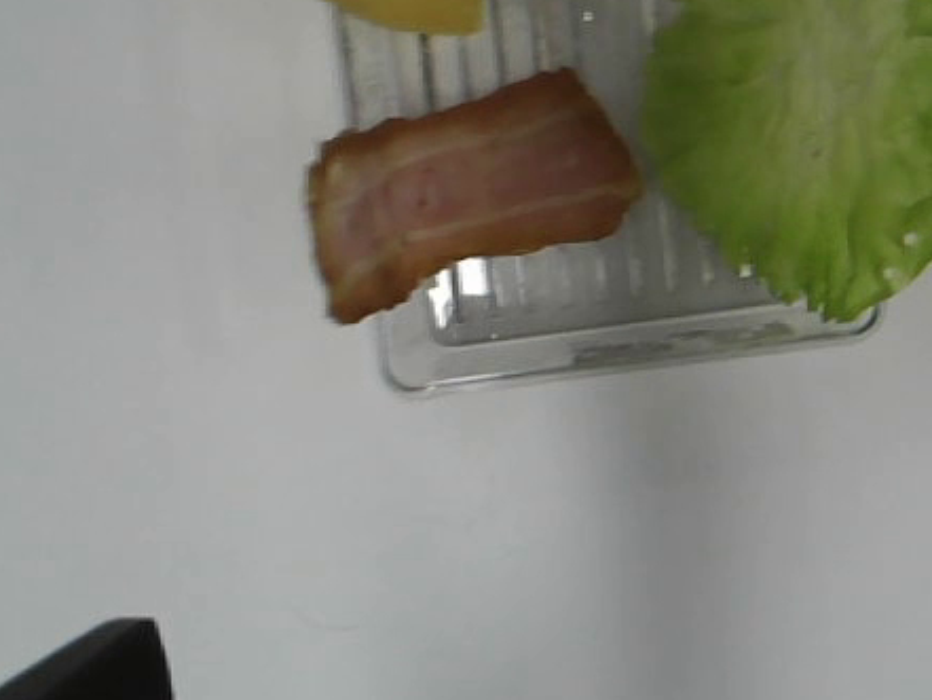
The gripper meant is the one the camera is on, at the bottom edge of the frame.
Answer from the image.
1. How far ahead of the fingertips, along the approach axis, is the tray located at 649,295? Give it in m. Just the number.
0.21
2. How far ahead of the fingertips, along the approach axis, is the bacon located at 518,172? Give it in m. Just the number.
0.21
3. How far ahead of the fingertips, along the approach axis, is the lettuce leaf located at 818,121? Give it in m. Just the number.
0.18
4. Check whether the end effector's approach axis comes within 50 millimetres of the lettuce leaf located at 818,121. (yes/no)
no
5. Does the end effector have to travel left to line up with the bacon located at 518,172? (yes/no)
yes
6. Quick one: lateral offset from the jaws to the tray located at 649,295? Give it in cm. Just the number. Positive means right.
2
